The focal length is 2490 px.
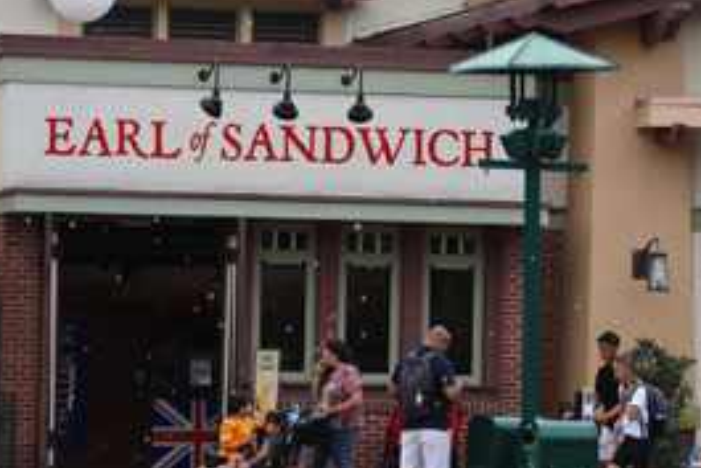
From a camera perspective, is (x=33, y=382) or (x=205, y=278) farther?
(x=205, y=278)

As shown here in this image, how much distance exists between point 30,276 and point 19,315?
446 millimetres

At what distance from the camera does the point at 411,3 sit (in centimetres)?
3125

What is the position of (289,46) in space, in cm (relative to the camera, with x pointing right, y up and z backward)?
(-65, 199, -2641)

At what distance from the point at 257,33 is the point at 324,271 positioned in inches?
183

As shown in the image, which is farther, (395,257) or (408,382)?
(395,257)

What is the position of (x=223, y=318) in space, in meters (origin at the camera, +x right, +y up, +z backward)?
(-1.36, -0.91, -26.80)

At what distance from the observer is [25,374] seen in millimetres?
26307

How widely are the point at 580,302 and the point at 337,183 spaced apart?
304 centimetres

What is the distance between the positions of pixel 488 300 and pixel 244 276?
276cm

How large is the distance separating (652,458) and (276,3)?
8.12 m

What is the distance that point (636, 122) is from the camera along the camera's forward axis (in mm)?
27357

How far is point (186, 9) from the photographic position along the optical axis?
3076cm

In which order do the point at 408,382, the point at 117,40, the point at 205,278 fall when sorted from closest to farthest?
the point at 408,382
the point at 117,40
the point at 205,278

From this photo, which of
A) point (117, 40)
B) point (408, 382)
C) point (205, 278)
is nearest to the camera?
point (408, 382)

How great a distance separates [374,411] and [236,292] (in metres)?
1.99

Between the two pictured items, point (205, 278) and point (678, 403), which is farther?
point (205, 278)

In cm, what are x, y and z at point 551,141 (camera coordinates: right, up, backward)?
(176, 81, -2177)

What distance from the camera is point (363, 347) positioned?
90.2 ft

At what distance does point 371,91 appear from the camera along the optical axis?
88.2 ft

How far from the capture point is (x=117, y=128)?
26.2 meters

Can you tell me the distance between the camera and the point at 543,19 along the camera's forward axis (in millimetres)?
26660

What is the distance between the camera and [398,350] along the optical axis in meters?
27.5
